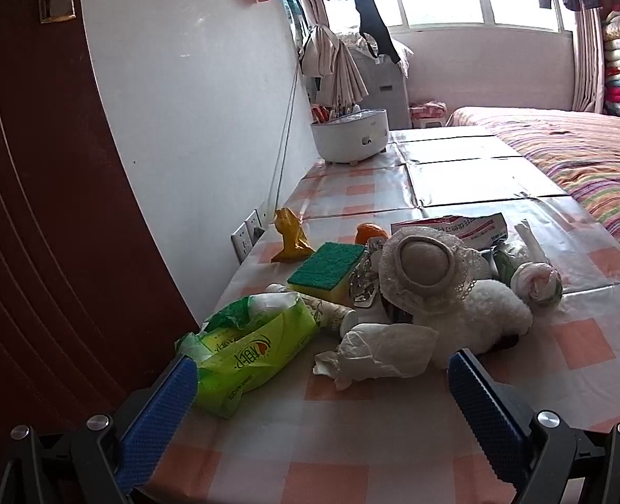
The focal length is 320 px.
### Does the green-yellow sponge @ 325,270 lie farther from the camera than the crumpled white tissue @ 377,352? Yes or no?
yes

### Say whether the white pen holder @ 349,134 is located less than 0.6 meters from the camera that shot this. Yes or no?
no

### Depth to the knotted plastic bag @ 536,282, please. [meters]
I'd say 0.216 meters.

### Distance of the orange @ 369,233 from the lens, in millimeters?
Its depth is about 387 millimeters.

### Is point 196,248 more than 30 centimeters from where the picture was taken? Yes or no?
yes

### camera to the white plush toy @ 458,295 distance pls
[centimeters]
Maybe 22.6 centimeters.

